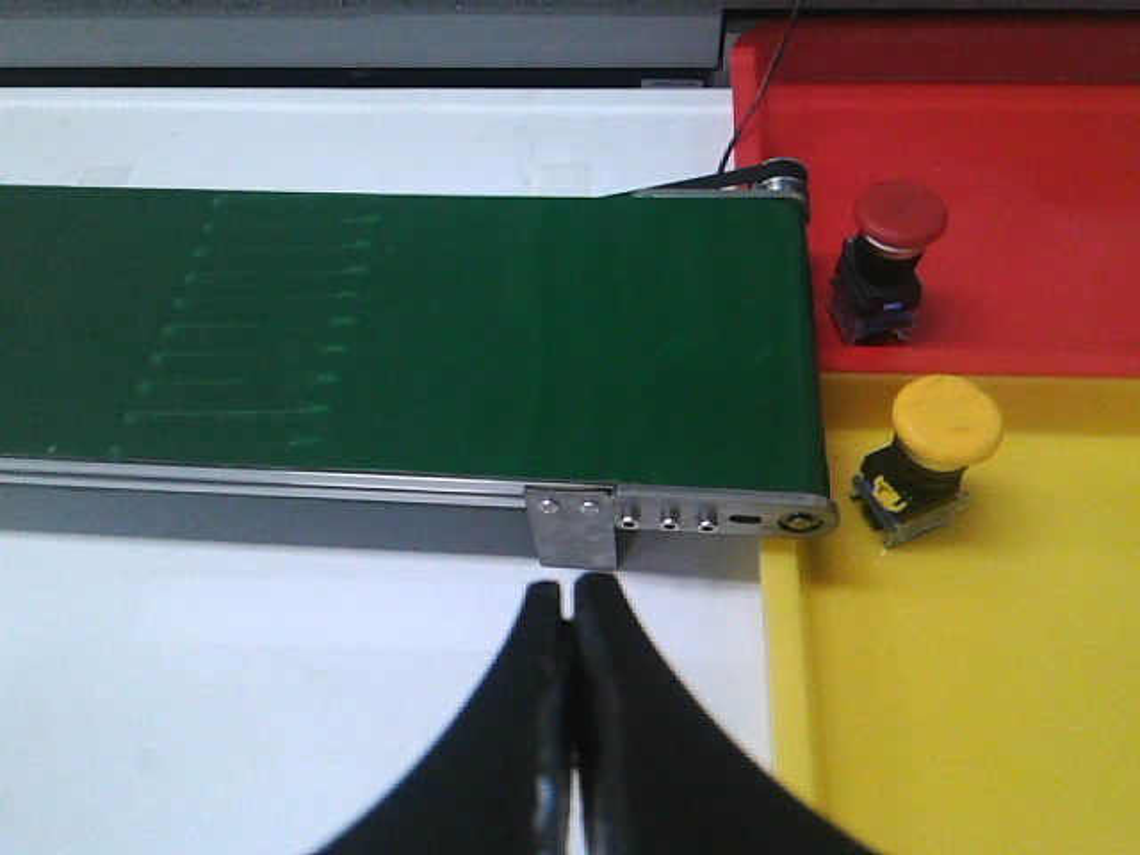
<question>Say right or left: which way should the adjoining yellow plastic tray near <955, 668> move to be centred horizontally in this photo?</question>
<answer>left</answer>
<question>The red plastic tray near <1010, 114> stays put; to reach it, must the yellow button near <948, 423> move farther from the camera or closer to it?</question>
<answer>farther</answer>
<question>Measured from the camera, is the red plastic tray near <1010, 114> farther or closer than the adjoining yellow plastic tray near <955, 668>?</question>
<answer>farther</answer>
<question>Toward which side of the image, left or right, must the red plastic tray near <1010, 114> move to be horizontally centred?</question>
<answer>left</answer>
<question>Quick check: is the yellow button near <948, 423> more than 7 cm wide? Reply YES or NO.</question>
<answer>NO.</answer>
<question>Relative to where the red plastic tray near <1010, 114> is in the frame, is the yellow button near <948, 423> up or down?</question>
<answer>down</answer>
